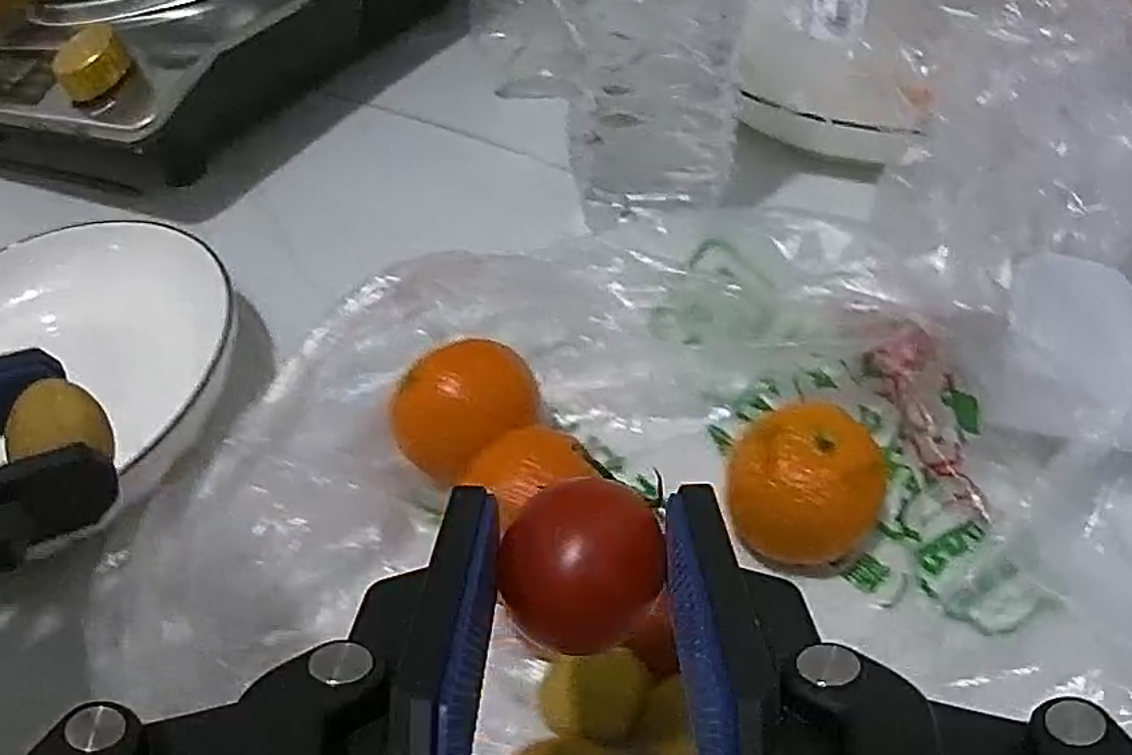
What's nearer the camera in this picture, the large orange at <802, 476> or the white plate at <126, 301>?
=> The large orange.
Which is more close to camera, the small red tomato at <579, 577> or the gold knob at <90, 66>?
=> The small red tomato.
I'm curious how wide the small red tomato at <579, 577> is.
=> 2.3cm.
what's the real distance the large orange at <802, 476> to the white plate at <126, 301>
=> 26.8cm.
